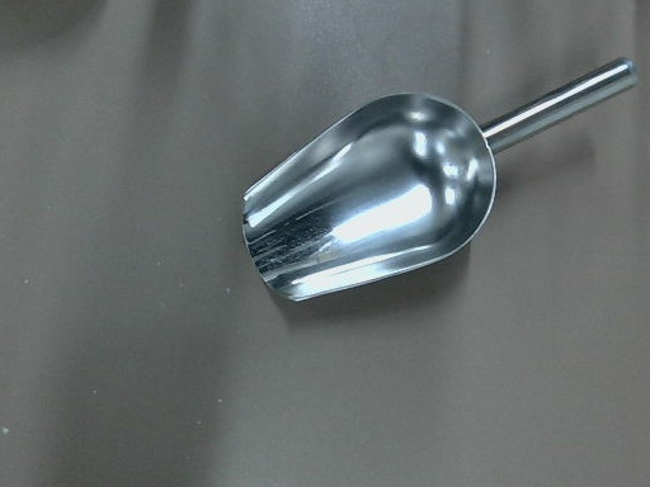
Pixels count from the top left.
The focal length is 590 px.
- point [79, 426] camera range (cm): 33.7
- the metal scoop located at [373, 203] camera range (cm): 34.3
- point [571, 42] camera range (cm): 38.5
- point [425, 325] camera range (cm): 35.5
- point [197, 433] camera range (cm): 34.0
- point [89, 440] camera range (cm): 33.6
